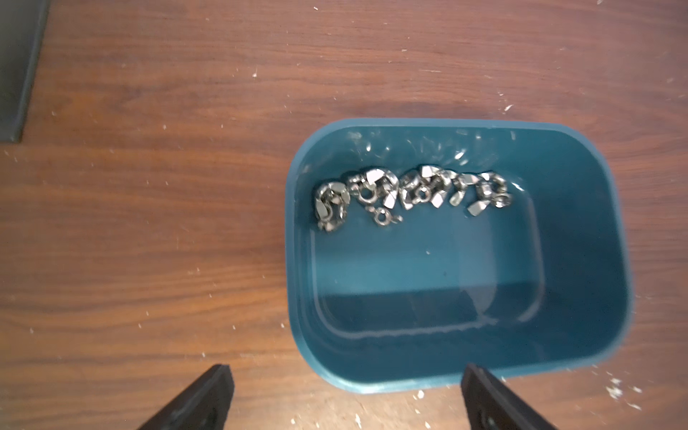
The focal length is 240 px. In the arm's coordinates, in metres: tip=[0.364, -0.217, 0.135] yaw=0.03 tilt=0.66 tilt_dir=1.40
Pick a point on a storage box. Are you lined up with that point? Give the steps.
Storage box: pixel (428, 282)
Where the gripper would land if lowered straight down: (324, 322)
Offset right in the image ≈ 0.094 m
Offset up in the image ≈ 0.029 m
Image right, in the arm's axes = (cos(yaw), sin(yaw)) = (cos(0.03), sin(0.03)) = (1.000, 0.030)
Image up, in the arm's axes = (-sin(yaw), cos(yaw)) = (-0.030, 1.000)
Move = offset right · image right + offset up · image up = 0.094 · (1.000, 0.030) + 0.029 · (-0.030, 1.000) = (0.093, 0.032) m
New position = tip + move = (0.364, -0.217) + (0.093, 0.032) = (0.457, -0.185) m
Distance to move = √(0.093² + 0.032²) = 0.098 m
Lined up (within 0.02 m)? 0.098 ≥ 0.02, so no
